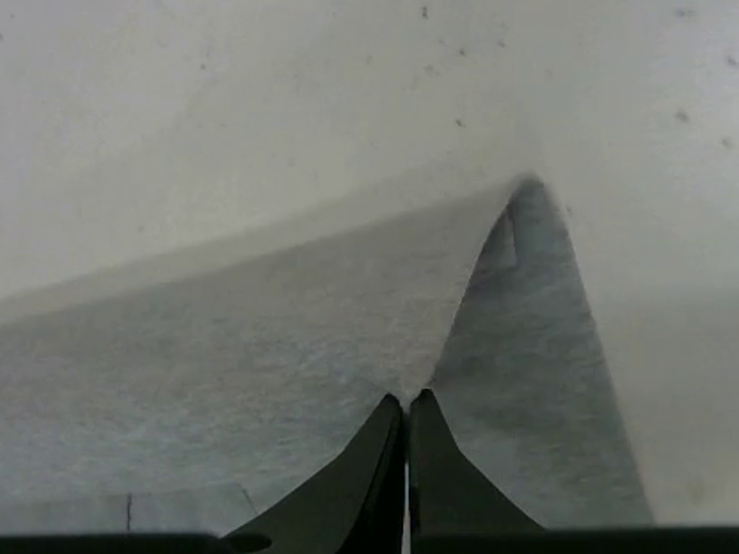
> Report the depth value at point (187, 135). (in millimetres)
about 301 mm
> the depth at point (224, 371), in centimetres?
about 29.1 cm
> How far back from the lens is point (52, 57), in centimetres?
about 34.1 cm
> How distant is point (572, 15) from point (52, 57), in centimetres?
about 24.5 cm
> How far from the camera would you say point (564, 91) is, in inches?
about 8.6 in
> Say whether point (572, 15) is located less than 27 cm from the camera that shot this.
yes
